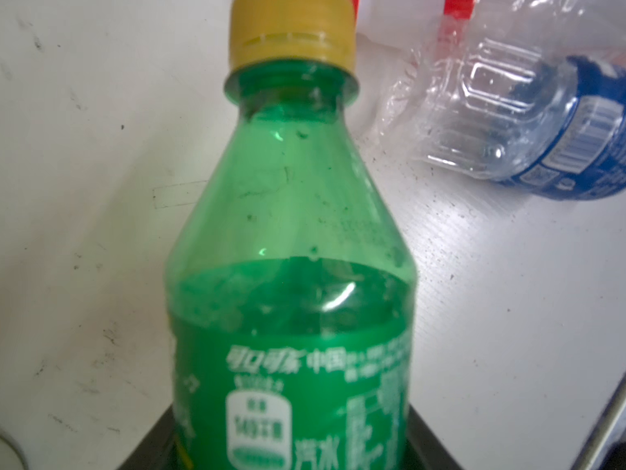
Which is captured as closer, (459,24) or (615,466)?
(459,24)

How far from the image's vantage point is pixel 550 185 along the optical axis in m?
0.152

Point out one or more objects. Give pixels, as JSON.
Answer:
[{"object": "green bottle", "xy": [291, 269]}]

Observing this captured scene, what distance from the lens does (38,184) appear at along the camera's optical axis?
15.1 cm

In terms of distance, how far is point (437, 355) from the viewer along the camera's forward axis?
181mm

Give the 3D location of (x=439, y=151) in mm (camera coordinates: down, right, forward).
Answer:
(-40, 65, 149)

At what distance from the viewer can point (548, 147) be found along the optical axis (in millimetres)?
137

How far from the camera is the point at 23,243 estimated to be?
0.149m

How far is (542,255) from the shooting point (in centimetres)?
19.2

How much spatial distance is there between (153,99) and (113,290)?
0.112 m

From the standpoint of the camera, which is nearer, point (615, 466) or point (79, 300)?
point (79, 300)

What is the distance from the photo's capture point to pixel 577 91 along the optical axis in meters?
0.130

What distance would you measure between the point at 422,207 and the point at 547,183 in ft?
0.194

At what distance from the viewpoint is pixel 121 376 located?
156mm

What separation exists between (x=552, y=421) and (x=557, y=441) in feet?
0.042

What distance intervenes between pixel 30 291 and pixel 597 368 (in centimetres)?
36.2

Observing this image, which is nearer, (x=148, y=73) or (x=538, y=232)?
(x=148, y=73)

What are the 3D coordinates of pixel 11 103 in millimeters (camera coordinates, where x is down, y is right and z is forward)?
(-74, -181, 150)
